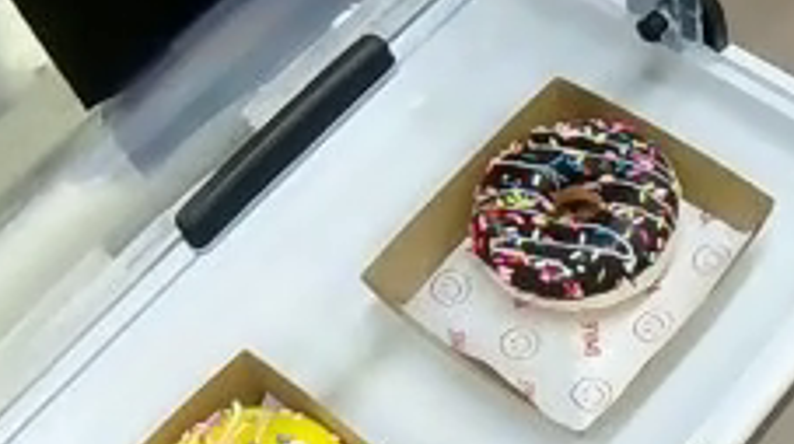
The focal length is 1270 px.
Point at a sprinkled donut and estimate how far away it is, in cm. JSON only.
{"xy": [575, 218], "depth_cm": 55.8}
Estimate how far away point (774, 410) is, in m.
0.540
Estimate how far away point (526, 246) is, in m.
0.554
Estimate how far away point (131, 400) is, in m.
0.580
